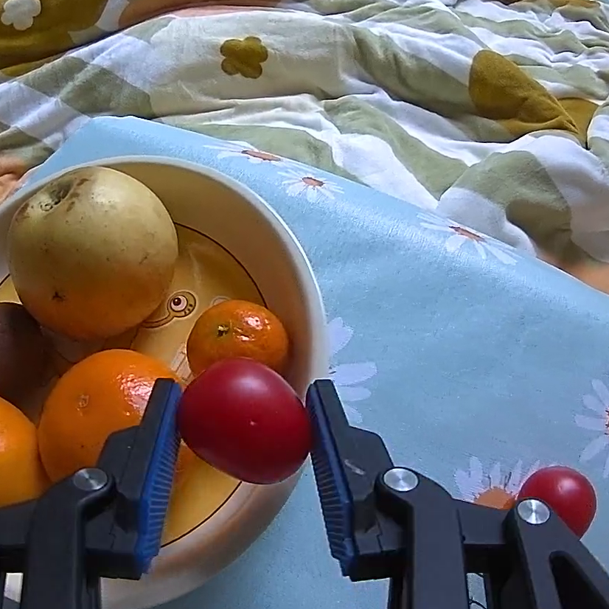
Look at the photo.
Input: Can the hand, opened 0.08 metres, get around the red tomato? True or false?
Output: True
Input: Please tell me the depth of the red tomato as seen from the camera. Report lengths in meters.
Output: 0.101 metres
Input: Say the depth of the bowl. Report lengths in meters.
Output: 0.162 metres
